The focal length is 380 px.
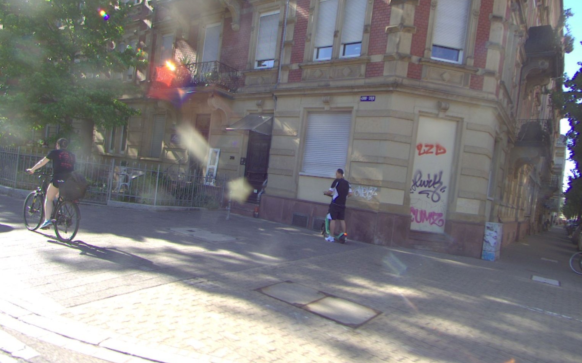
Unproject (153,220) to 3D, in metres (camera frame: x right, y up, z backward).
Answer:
(-3.61, -0.98, -9.77)

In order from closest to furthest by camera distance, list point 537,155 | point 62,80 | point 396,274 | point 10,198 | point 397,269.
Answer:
point 396,274, point 397,269, point 10,198, point 62,80, point 537,155

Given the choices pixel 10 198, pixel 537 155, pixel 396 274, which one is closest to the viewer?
pixel 396 274

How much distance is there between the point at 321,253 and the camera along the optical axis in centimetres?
810

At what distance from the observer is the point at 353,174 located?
36.3 ft

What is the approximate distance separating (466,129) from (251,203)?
7.26 m

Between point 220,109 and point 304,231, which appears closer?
point 304,231

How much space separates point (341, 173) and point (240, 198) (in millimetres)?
5068

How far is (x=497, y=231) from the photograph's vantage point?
10.8 m

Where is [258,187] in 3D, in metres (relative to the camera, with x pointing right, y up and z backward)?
(-1.18, -0.20, -13.58)

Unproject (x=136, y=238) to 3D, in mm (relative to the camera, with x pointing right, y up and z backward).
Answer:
(-3038, -1081, -7313)

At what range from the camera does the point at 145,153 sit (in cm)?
1736

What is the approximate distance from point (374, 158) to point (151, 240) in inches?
250

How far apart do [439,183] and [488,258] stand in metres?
2.48

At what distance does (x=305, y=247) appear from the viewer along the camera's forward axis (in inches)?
334

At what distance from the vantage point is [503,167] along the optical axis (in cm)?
1394

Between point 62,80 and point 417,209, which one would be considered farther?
point 62,80

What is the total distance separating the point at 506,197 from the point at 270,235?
492 inches

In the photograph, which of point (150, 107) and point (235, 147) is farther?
point (150, 107)

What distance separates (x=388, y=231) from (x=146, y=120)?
12.5m

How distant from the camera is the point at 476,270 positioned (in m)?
8.55

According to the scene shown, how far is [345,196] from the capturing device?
32.7 ft

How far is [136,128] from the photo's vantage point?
1760cm
